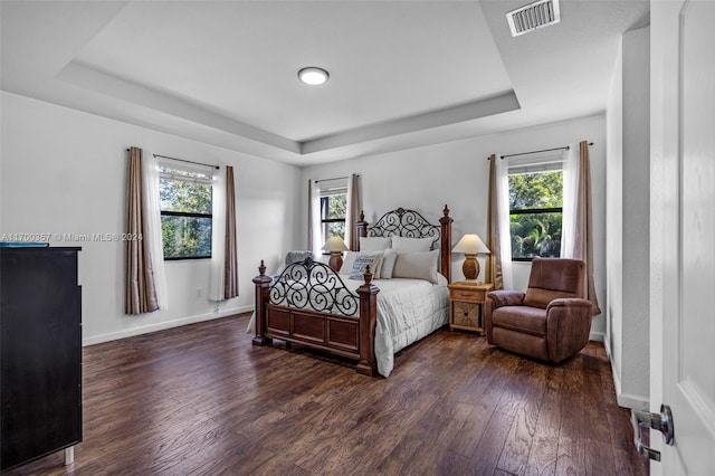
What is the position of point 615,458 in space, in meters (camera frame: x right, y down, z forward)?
(1.36, 1.17, 1.83)

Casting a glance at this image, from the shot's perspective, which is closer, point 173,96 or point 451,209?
point 173,96

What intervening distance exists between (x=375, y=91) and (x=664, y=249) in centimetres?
345

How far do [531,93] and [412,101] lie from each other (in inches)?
48.8

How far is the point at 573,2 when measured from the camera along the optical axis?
209cm

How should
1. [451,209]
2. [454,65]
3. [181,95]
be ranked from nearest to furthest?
[454,65] → [181,95] → [451,209]

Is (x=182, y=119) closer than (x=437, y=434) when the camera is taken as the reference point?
No

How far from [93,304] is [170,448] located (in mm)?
2730

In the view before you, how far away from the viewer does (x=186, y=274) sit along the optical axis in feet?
15.8

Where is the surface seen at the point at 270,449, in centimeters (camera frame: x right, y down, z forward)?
(-48, 118, 193)

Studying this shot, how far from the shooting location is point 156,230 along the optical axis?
435cm

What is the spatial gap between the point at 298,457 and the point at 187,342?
265 cm

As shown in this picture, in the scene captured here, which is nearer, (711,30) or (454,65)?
(711,30)

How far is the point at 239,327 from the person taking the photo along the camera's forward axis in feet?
15.1

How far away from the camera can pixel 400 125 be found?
4.62 metres

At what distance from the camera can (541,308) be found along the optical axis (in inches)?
140

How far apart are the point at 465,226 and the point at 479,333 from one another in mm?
1449

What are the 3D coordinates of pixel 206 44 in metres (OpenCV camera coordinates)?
(-1.23, -1.57, 2.80)

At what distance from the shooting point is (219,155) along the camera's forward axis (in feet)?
16.9

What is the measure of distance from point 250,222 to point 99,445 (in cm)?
394

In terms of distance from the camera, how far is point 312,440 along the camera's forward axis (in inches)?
79.3

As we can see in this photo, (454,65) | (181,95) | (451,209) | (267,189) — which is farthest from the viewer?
(267,189)

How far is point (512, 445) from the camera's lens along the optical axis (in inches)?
77.2
